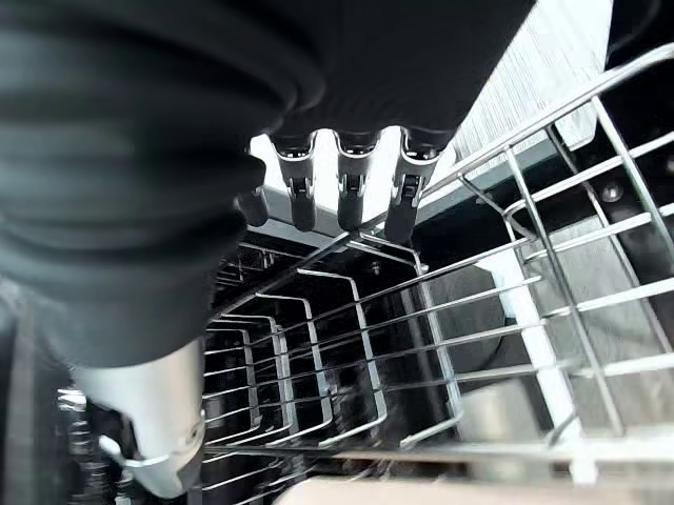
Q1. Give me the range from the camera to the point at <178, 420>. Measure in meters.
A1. 0.097m

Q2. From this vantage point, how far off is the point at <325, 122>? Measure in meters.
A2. 0.086m

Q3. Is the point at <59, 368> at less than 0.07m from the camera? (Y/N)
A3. N

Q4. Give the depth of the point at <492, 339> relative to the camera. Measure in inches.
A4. 8.9in

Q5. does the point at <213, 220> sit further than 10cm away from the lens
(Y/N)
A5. N

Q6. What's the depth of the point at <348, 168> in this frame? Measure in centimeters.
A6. 15.0cm

